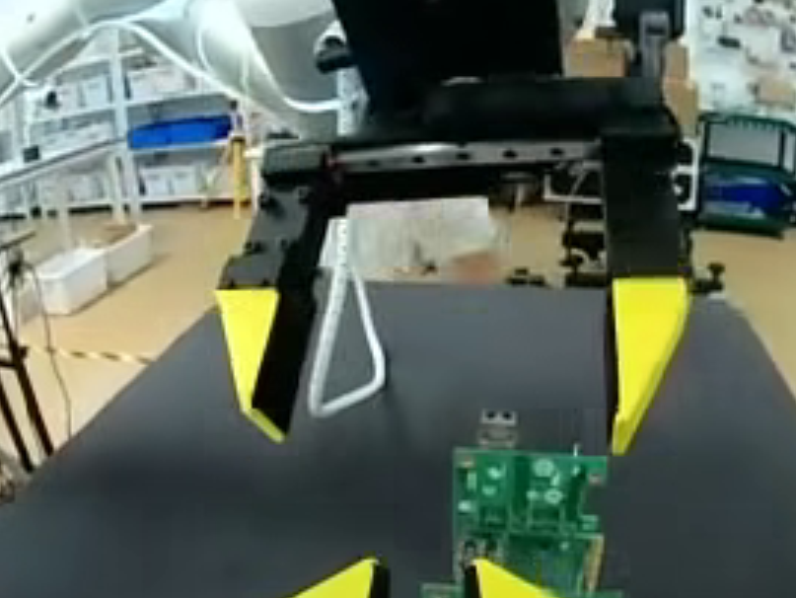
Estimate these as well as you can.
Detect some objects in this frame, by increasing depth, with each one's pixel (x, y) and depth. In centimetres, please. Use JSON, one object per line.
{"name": "white plastic bin", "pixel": [72, 279], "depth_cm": 277.2}
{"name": "white plastic bin", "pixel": [131, 253], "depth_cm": 319.7}
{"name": "blue storage bin", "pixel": [176, 131], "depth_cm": 432.6}

